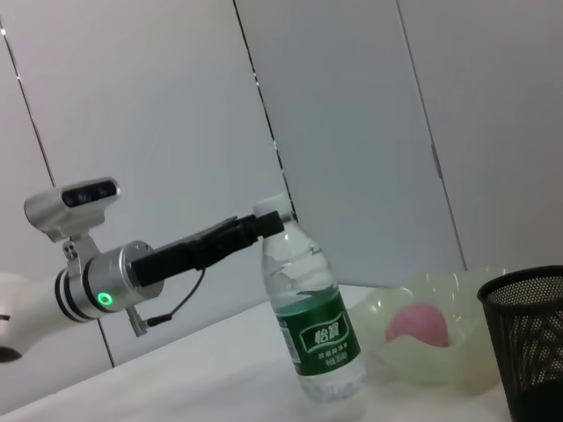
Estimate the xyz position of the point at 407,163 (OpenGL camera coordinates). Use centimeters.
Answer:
(16.8, 6.7, -74.3)

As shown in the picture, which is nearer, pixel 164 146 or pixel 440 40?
pixel 440 40

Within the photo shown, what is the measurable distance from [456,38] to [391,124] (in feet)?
0.524

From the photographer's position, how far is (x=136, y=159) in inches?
36.37

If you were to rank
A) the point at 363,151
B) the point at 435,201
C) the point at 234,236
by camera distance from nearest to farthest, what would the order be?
the point at 234,236 < the point at 435,201 < the point at 363,151

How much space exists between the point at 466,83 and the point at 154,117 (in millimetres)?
542

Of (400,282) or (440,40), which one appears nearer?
(440,40)

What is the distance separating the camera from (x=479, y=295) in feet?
1.319

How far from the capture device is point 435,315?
22.52 inches

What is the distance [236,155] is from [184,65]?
184 millimetres

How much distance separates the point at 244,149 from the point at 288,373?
49.0 centimetres

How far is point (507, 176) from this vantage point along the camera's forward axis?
24.17 inches

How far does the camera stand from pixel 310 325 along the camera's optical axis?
453 millimetres

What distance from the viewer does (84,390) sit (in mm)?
805

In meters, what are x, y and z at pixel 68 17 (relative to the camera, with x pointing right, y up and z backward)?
(-0.358, 0.320, -0.880)

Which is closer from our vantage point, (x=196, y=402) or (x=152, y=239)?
(x=196, y=402)

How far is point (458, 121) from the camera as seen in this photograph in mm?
648

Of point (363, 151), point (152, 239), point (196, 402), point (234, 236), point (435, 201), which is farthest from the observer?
point (152, 239)

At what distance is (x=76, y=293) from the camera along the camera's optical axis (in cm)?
49.7

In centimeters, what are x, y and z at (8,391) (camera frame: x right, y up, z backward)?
(-43.4, -27.9, -83.5)

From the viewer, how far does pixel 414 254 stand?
78.5cm

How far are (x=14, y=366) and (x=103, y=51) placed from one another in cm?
52.8

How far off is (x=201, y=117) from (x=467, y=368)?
66.3 cm
